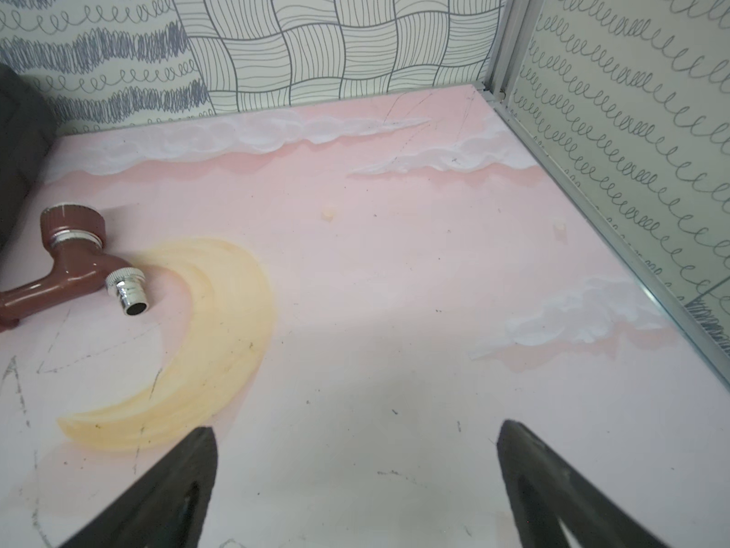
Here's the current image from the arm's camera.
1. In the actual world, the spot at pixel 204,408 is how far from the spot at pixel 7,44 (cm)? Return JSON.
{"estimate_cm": 41.3}
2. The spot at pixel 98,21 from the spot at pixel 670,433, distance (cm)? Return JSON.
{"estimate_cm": 56.9}
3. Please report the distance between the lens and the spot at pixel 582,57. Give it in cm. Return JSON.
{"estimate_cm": 33.5}
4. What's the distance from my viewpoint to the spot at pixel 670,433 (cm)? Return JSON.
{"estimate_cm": 18.3}
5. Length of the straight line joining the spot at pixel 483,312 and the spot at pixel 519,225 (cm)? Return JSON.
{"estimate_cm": 9.4}
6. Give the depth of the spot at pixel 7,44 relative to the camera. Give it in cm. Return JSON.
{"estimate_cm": 29.5}
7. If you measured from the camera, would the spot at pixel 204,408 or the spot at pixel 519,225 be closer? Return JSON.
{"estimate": "spot at pixel 204,408"}
